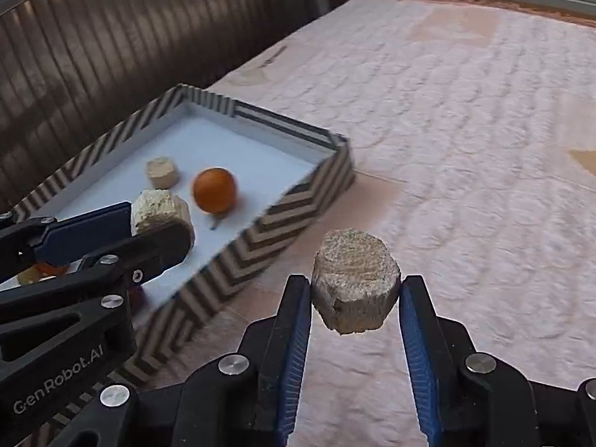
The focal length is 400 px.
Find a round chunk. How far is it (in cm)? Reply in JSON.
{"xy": [358, 289], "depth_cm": 11.1}
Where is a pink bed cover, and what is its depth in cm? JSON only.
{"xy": [569, 246], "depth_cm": 21.2}
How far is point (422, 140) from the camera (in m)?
0.306
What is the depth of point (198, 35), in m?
0.564
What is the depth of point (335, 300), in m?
0.112
